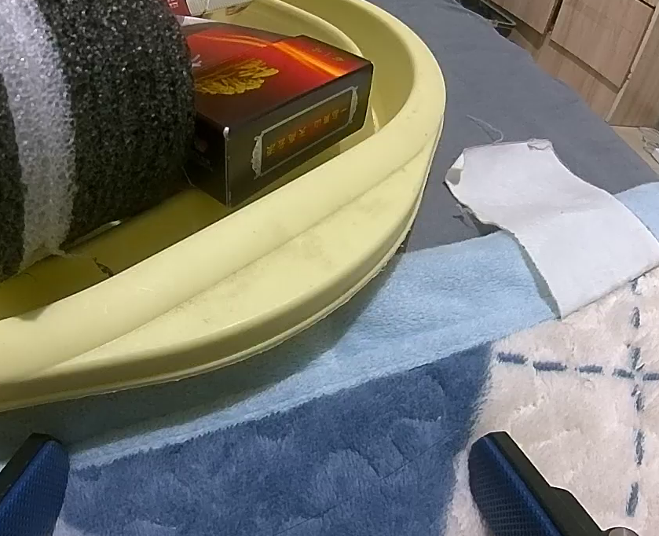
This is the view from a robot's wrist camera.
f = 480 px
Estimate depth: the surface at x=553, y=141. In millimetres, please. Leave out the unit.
248

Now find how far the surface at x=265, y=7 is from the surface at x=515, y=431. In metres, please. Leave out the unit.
0.201

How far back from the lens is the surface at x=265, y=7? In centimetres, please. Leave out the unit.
20.7

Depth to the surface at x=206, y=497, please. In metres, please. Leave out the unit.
0.095

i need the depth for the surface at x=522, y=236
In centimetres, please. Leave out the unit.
16.1

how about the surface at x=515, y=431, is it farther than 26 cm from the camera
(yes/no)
no

